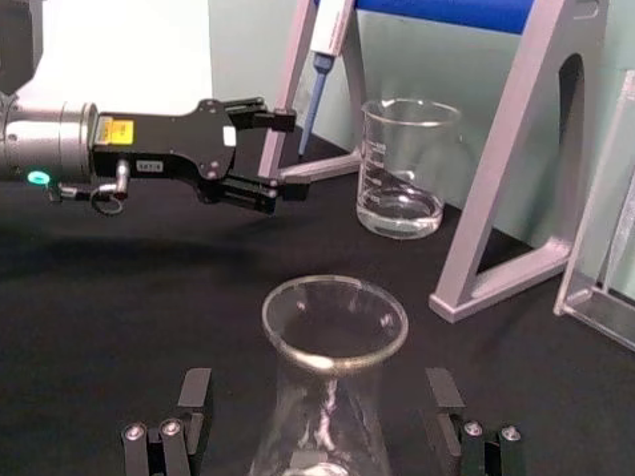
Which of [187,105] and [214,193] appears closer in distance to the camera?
[214,193]

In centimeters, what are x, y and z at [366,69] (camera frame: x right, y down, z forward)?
(6.1, -21.2, 65.4)

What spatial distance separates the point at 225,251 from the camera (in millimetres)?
475

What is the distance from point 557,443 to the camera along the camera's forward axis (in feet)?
1.01

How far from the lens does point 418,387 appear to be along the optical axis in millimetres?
341

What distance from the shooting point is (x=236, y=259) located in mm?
464

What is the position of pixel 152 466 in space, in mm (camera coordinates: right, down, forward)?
(-42, 58, 133)

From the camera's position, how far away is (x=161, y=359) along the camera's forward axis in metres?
0.35

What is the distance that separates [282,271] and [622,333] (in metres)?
0.26

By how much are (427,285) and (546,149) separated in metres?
0.17

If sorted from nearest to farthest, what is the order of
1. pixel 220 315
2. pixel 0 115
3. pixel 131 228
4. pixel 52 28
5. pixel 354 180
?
pixel 0 115 → pixel 220 315 → pixel 131 228 → pixel 354 180 → pixel 52 28

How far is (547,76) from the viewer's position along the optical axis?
0.34m

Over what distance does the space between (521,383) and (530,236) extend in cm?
20.8

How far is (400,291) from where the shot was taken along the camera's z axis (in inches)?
17.07

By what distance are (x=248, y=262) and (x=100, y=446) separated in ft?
0.68

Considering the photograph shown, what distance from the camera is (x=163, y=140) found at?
354 millimetres

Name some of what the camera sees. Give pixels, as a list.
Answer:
- clear erlenmeyer flask (332, 411)

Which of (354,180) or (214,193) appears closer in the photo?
(214,193)
